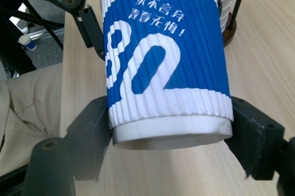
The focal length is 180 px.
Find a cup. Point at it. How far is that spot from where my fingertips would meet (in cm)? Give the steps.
Where the fingertips would meet: pixel (163, 107), depth ≈ 11.2 cm
Cup: pixel (165, 60), depth ≈ 6.5 cm
Ahead = object depth - fingertip depth = 6.5 - 11.2 = -4.7 cm
Right of the fingertips ≈ -0.3 cm
Down from the fingertips ≈ -2.0 cm
Straight-line distance = sqrt(ahead^2 + right^2 + down^2) = sqrt((-4.7)^2 + (-0.3)^2 + (-2.0)^2) = 5.1 cm
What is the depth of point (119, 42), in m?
0.07
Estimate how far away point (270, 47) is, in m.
0.26
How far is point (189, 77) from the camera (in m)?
0.07
